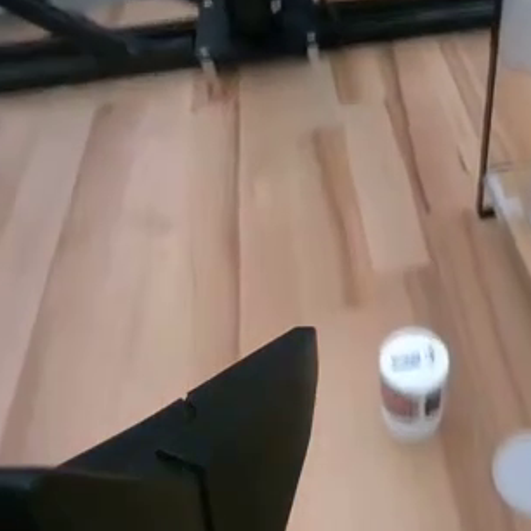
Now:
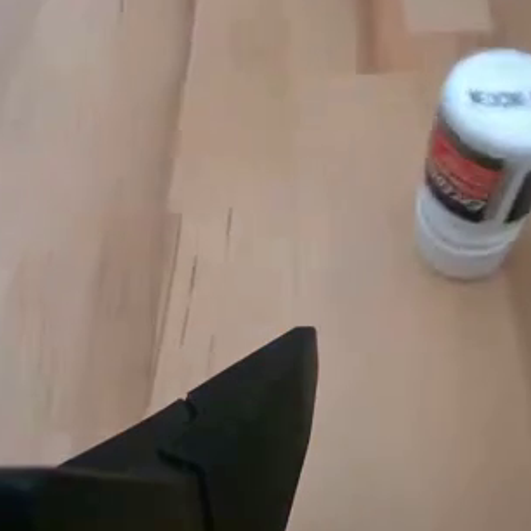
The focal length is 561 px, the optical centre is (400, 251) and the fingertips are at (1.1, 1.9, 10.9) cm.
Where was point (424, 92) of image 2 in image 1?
[384, 316]
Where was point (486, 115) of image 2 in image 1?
[401, 372]
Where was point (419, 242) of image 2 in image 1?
[384, 425]
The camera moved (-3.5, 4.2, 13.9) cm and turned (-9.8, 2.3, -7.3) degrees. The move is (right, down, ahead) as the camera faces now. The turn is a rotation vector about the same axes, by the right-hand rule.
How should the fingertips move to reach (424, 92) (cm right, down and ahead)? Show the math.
In image 1: (384, 316)
Lens distortion: small
With the camera's turn undone = (384, 316) rotated by (9.8, -2.3, 7.3) degrees = (360, 216)
Parallax in y = 216 − 92 = 124 px
Pixels from centre = 216 − 251 = -35 px
Depth = (focal length × move down − pixels from centre × move ahead) ÷ parallax = (561 × 4.2 − (-35) × 13.9) ÷ 124 = (2356.2 − (-486.5)) ÷ 124 = 2842.7 ÷ 124 = 22.9 cm
Right of the camera = (x − centre x) × depth ÷ focal length = (424 − 400) × 22.9 ÷ 561 = 1.0 cm
Down from the camera = (y − centre y) × depth ÷ focal length = (92 − 251) × 22.9 ÷ 561 = -6.5 cm
From the fingertips = (right, down, depth) − fingertips = (1.0, -6.5, 22.9) − (1.1, 1.9, 10.9) = (-0.1, -8.4, 12.0) cm
Between the fingers? no
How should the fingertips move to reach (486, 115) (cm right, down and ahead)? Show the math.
In image 1: (401, 372)
Lens distortion: small
With the camera's turn undone = (401, 372) rotated by (9.8, -2.3, 7.3) degrees = (370, 272)
Parallax in y = 272 − 115 = 157 px
Pixels from centre = 272 − 251 = 21 px
Depth = (focal length × move down − pixels from centre × move ahead) ÷ parallax = (561 × 4.2 − 21 × 13.9) ÷ 157 = (2356.2 − 291.9) ÷ 157 = 2064.3 ÷ 157 = 13.1 cm
Right of the camera = (x − centre x) × depth ÷ focal length = (486 − 400) × 13.1 ÷ 561 = 2.0 cm
Down from the camera = (y − centre y) × depth ÷ focal length = (115 − 251) × 13.1 ÷ 561 = -3.2 cm
From the fingertips = (right, down, depth) − fingertips = (2.0, -3.2, 13.1) − (1.1, 1.9, 10.9) = (0.9, -5.1, 2.2) cm
Between the fingers? no
